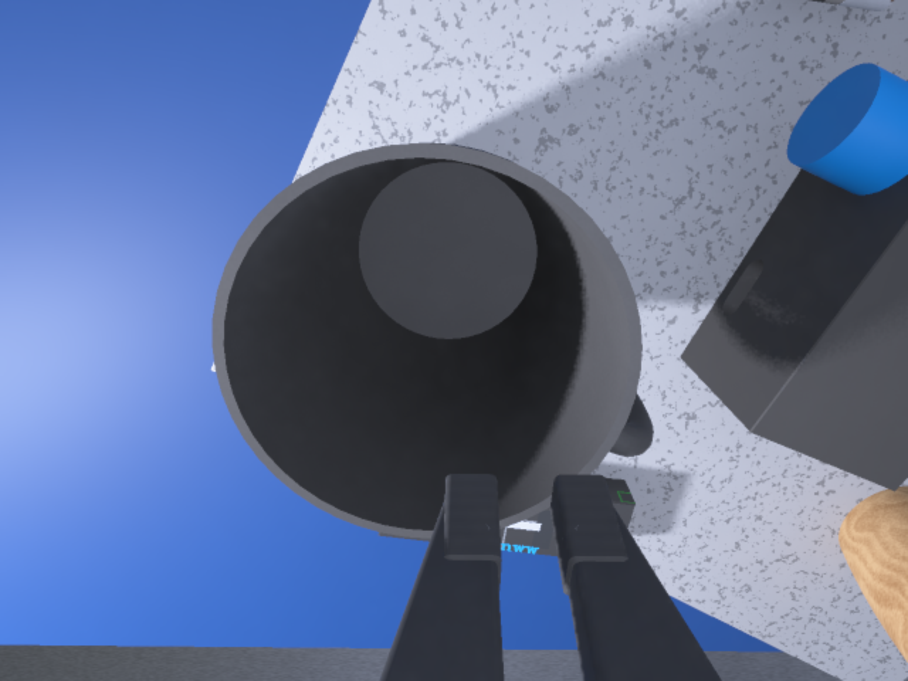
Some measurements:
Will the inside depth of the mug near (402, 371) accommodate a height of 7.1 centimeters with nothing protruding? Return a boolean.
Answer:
true
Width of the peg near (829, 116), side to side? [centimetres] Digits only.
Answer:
3.4
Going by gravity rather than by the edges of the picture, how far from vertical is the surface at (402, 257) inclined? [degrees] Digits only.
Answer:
90
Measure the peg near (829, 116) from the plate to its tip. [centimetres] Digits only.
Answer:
2.5
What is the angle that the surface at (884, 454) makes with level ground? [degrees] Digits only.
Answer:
0
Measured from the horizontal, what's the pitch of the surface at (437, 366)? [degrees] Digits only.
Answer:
85
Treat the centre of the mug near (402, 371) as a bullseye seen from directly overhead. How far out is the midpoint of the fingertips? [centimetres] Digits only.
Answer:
2.1
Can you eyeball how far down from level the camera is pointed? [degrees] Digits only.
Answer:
68
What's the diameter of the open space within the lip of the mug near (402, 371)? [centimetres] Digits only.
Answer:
9.3
